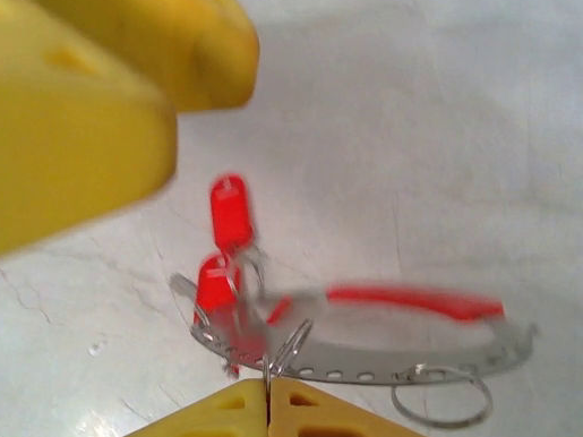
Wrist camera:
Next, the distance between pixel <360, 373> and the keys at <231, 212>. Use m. 0.105 metres.
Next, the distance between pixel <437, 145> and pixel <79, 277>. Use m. 0.213 metres.
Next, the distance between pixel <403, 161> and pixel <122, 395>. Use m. 0.189 metres.
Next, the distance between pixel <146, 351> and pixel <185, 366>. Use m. 0.024 metres.
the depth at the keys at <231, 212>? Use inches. 9.5 inches.
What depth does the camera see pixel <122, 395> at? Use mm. 217 millimetres.
